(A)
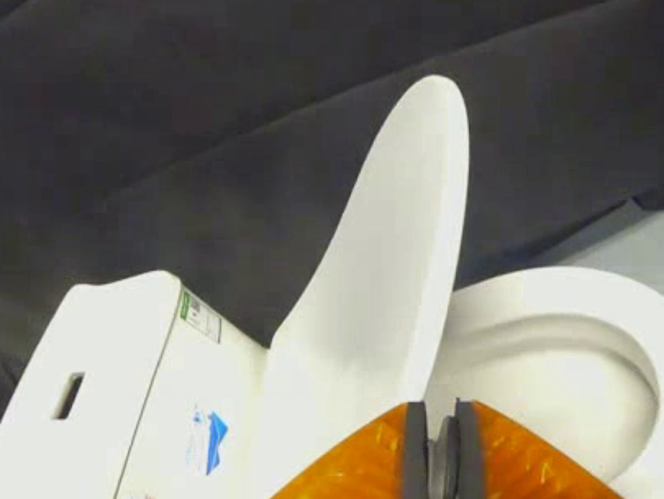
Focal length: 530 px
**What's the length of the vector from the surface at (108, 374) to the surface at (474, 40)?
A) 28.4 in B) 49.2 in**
A)

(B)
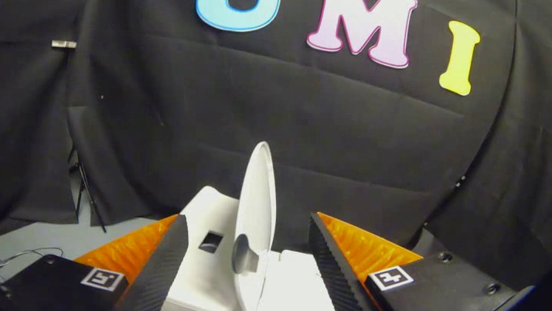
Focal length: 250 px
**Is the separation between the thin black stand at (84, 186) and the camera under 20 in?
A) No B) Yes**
A)

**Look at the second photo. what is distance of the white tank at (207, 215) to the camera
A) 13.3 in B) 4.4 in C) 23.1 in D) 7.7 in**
C)

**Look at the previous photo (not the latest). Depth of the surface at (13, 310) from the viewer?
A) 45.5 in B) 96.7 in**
A)

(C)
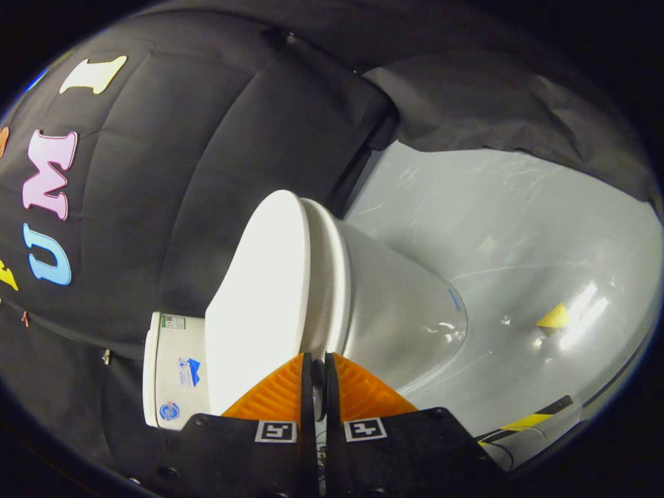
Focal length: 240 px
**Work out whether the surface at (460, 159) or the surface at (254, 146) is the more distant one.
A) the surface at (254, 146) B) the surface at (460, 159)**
A)

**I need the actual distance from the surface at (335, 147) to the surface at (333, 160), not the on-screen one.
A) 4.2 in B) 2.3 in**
B)

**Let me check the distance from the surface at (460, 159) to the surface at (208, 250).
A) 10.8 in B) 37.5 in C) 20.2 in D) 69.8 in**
B)

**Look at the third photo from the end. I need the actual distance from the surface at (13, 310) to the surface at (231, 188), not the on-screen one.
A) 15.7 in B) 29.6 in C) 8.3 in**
B)

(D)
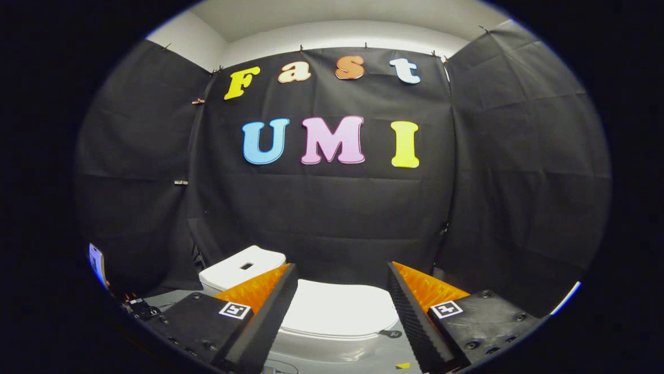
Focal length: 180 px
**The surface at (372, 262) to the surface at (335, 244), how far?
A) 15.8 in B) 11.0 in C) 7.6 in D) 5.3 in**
B)

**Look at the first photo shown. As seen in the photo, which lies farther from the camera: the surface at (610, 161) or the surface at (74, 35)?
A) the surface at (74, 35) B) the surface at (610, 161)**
B)

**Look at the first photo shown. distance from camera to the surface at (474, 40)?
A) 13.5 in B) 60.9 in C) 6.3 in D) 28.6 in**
D)

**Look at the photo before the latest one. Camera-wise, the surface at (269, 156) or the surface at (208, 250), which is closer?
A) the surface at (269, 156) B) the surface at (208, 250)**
A)

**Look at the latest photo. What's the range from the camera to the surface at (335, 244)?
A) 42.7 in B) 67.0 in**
A)

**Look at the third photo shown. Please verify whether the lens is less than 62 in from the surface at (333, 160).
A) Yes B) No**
A)

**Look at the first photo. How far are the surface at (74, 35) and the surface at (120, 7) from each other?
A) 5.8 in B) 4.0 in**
B)

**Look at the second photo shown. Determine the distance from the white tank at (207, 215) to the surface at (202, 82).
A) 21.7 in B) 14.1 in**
A)

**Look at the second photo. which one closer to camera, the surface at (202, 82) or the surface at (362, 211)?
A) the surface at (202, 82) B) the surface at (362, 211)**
A)

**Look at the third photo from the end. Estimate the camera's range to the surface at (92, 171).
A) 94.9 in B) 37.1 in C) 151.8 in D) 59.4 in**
B)

